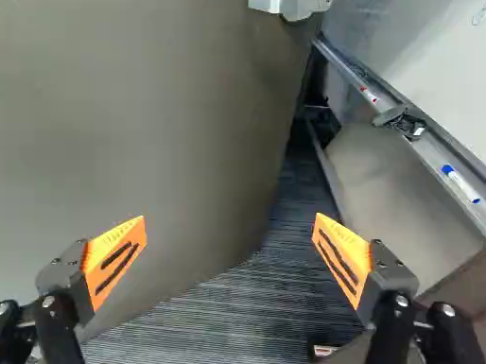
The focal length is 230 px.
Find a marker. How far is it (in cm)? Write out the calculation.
Pixel: (448, 171)
Endpoints: (443, 165), (478, 202)
Size in pixels = √((478 − 443)² + (202 − 165)²) = 51 px
True size ≈ 11.6 cm
Depth = focal length × true size ÷ size in pixels = 230 × 11.6 ÷ 51 = 52.3 cm
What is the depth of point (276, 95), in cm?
55.4
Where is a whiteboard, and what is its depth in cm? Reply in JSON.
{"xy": [425, 8], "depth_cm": 69.9}
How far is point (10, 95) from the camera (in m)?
0.317
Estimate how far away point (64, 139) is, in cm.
38.8
